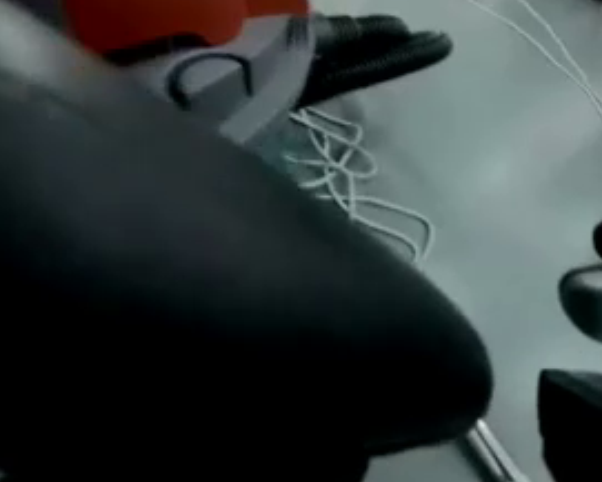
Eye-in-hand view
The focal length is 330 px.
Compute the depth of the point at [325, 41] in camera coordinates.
About 295 mm.
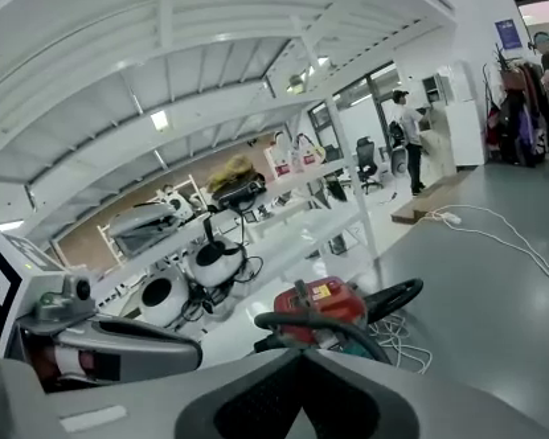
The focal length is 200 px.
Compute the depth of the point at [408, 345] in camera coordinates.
About 622 mm.
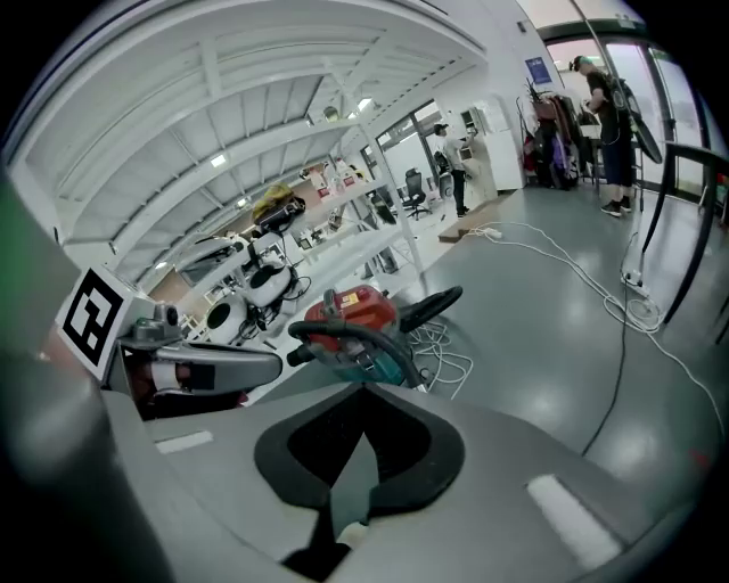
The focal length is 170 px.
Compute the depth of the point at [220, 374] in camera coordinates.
About 95 mm.
